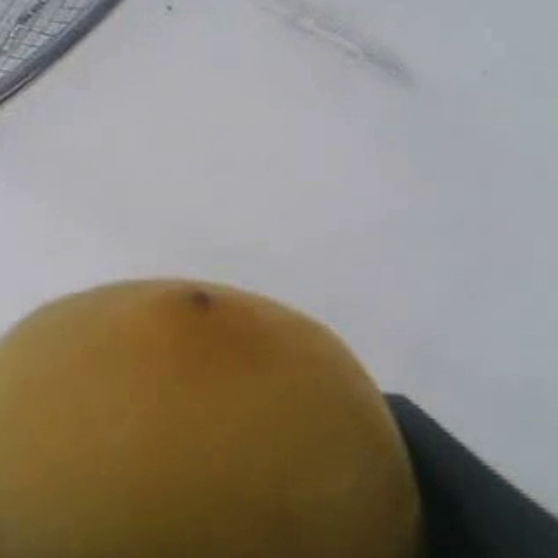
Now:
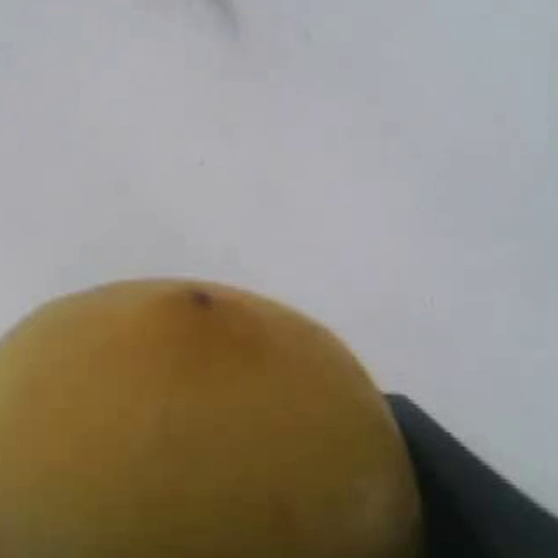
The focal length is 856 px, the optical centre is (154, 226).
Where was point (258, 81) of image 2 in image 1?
[445, 121]
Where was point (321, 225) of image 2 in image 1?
[545, 236]
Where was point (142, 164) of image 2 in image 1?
[354, 221]
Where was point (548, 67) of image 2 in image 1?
out of view
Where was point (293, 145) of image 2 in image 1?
[495, 169]
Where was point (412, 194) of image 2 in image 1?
out of view
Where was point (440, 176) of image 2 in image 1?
out of view
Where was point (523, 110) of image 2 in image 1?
out of view
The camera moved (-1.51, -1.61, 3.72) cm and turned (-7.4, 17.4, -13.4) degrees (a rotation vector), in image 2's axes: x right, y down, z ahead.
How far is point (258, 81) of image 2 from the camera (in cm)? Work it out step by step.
Same point in image 1: (445, 121)
Lens distortion: small
Without the rotation = (445, 121) rotated by (7.4, -17.4, 13.4) degrees = (207, 55)
Disparity in x = 207 - 258 = -51 px
Pixels from centre = 207 - 154 = 53 px
Depth = (focal length · move right - pixels from centre · move ahead) / disparity = (856 · (-1.51) - 53 · 3.72) / (-51) = (-1292.56 - 197.16) / (-51) = -1489.72 / (-51) = 29.2 cm
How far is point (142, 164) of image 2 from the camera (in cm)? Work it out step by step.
Same point in image 1: (354, 221)
Lens distortion: small
Without the rotation = (354, 221) rotated by (7.4, -17.4, 13.4) degrees = (102, 127)
Disparity in x = 102 - 142 = -40 px
Pixels from centre = 102 - 154 = -52 px
Depth = (focal length · move right - pixels from centre · move ahead) / disparity = (856 · (-1.51) - (-52) · 3.72) / (-40) = (-1292.56 - (-193.44)) / (-40) = -1099.12 / (-40) = 27.5 cm
